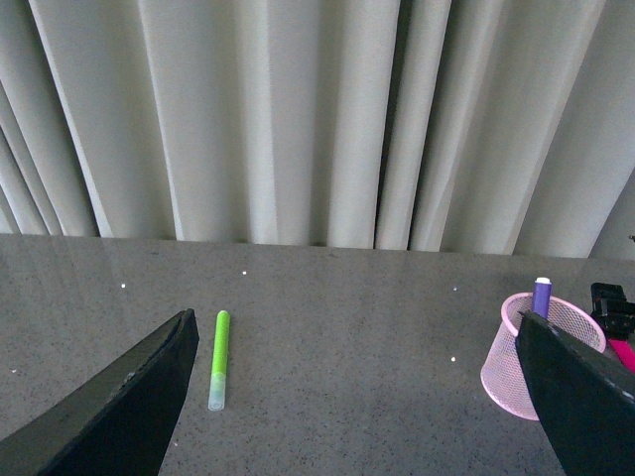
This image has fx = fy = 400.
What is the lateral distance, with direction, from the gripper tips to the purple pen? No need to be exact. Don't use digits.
Right by two hundred sixteen millimetres.
